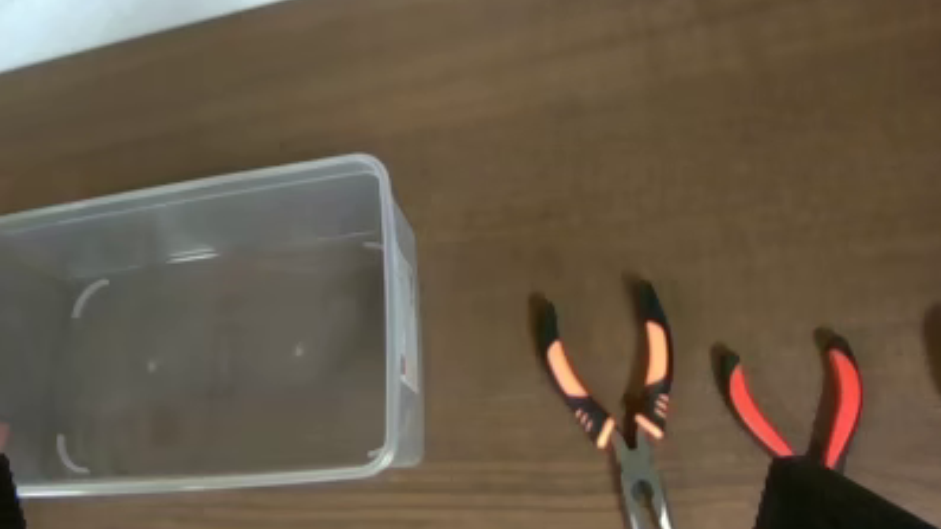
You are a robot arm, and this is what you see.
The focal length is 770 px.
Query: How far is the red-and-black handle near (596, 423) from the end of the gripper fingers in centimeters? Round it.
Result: The separation between the fingertips and the red-and-black handle near (596, 423) measures 38 cm.
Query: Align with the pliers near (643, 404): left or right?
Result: Relative to the gripper, the pliers near (643, 404) are on the right.
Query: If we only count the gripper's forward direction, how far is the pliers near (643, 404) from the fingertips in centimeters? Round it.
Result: The pliers near (643, 404) lie ahead of the gripper tips, along the gripper axis, by 29 cm.
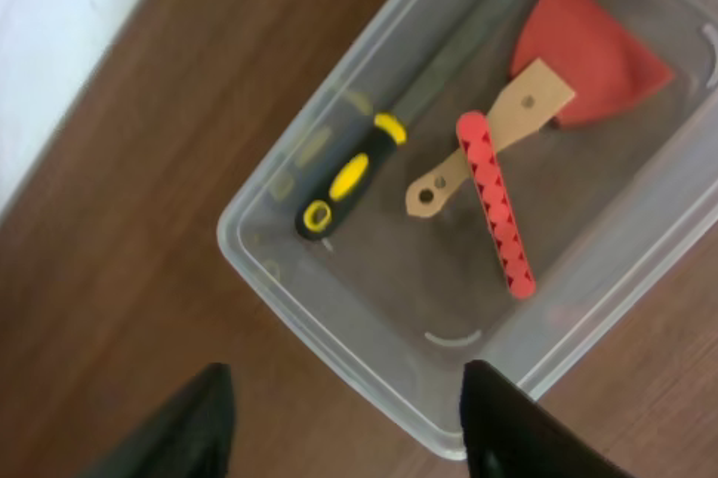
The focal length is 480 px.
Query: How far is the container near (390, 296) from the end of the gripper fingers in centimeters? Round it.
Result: The separation between the fingertips and the container measures 26 cm.
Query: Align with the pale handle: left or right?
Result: Relative to the gripper, the pale handle is on the right.
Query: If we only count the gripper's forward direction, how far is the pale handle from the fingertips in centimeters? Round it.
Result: The pale handle lies ahead of the gripper tips, along the gripper axis, by 24 cm.
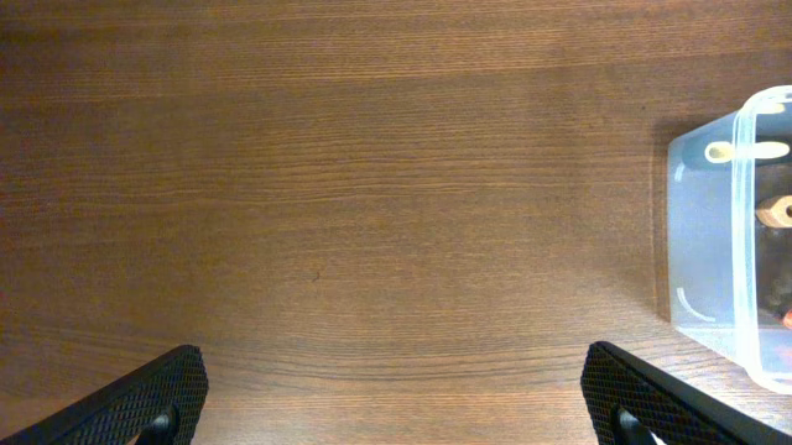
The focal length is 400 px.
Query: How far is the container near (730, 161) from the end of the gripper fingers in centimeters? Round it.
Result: The separation between the fingertips and the container measures 28 cm.
